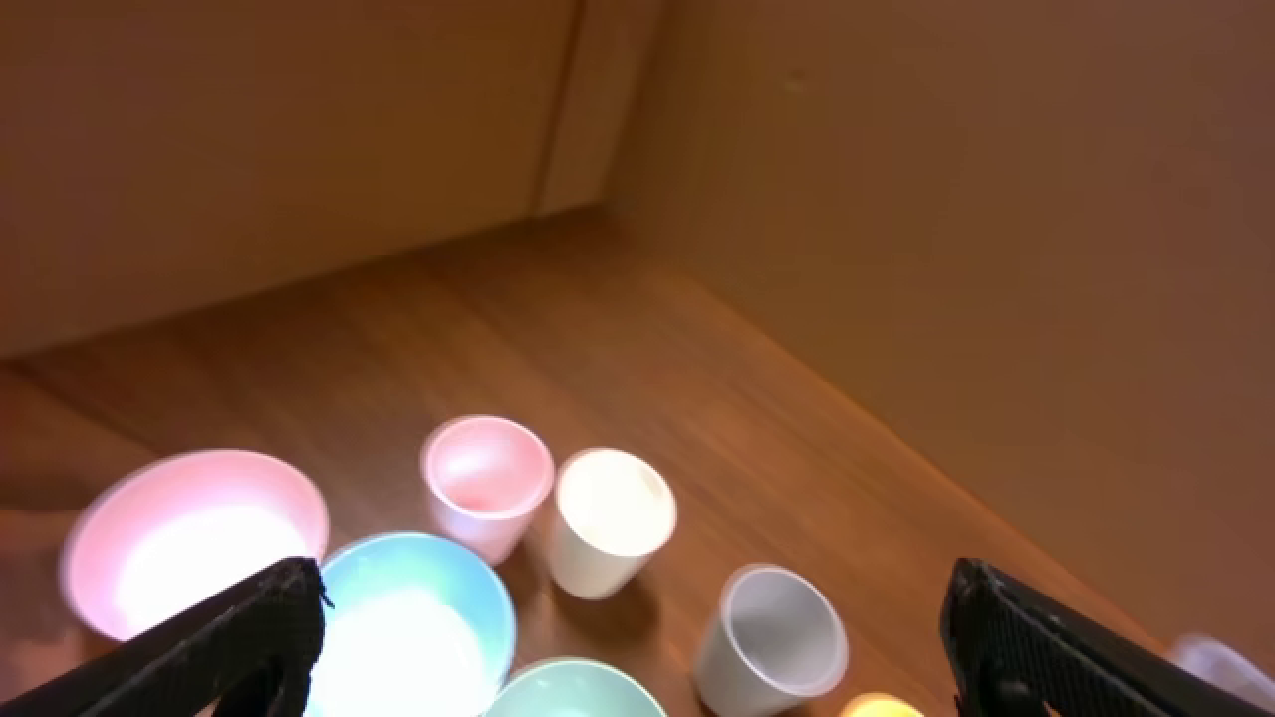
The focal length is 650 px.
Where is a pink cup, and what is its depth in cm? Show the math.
Pixel: (485, 457)
Edges: (446, 532), (515, 425)
Size in the image = √((515 − 446)² + (532 − 425)²) = 127 px
True size ≈ 8.0 cm
Depth = focal length × true size ÷ size in the image = 650 × 8.0 ÷ 127 = 40.9 cm
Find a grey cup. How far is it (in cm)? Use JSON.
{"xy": [777, 610], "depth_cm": 42.0}
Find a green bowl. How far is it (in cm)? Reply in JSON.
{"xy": [564, 688], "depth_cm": 36.8}
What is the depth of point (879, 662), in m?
0.48
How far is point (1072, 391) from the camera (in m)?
0.56
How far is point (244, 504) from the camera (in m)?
0.40
